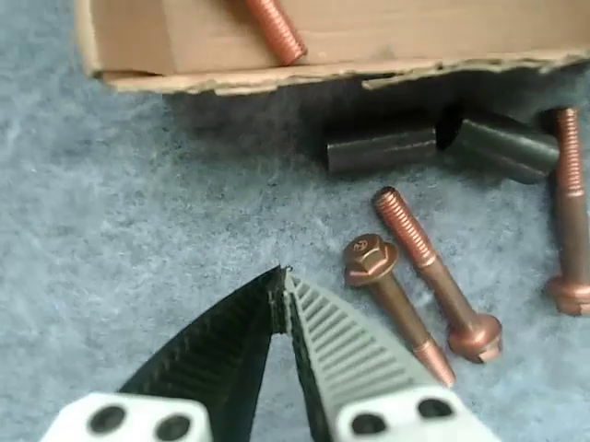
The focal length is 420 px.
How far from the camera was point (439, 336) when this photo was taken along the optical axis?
0.549ft

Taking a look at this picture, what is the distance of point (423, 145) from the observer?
13.2cm

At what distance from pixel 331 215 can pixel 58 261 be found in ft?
0.329

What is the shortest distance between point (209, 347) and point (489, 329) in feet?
0.359

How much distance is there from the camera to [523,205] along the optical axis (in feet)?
0.506

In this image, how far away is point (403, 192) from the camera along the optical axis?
0.151 meters

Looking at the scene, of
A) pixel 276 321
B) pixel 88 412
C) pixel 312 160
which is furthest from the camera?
pixel 312 160

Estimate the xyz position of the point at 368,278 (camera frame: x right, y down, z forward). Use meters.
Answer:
(0.025, 0.020, 0.142)

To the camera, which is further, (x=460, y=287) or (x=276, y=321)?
(x=460, y=287)

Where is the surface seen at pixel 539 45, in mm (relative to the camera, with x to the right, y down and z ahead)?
(82, -58, 139)

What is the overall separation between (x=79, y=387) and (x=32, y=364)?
2.0 centimetres

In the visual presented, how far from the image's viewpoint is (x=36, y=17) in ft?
0.429

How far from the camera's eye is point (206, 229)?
0.151 meters

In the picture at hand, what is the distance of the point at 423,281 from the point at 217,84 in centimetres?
10.8

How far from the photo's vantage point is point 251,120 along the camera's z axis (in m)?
0.142

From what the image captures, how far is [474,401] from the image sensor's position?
0.581 ft

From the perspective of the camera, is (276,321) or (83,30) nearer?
(83,30)
